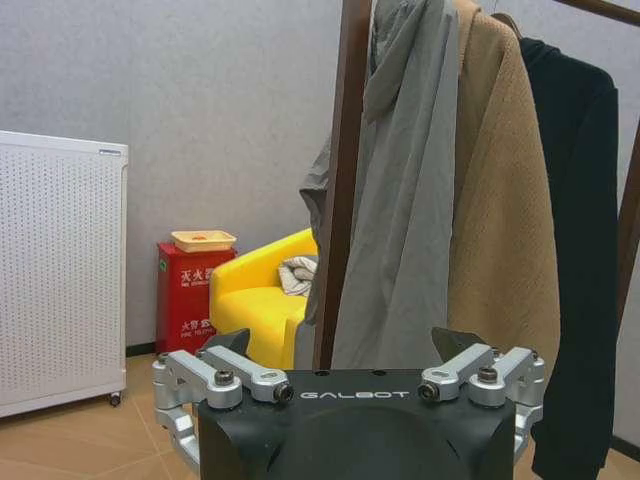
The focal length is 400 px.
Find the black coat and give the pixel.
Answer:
(575, 251)

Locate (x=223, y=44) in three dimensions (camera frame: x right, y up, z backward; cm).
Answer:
(-47.4, 97.1, -189.3)

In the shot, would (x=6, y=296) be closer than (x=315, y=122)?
Yes

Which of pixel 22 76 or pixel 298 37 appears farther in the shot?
pixel 298 37

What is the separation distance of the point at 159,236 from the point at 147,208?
0.460 feet

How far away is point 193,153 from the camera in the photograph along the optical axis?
6.258 ft

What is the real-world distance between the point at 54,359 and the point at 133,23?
1.37 m

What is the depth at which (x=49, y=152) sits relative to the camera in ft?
3.71

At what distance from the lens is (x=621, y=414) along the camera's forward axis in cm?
152.8

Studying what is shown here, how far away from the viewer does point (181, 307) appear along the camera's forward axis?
1.70m

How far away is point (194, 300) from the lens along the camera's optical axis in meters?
1.73

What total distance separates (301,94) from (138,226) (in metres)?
1.13

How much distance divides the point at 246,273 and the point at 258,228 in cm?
52.9

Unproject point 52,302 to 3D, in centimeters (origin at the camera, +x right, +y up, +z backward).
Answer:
(-84.3, -17.9, -122.5)

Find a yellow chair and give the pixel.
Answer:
(255, 294)

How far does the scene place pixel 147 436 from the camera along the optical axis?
1268 millimetres

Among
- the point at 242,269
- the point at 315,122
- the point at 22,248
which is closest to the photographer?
the point at 22,248

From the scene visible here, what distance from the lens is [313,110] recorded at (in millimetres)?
2270

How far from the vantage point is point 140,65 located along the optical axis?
1700mm
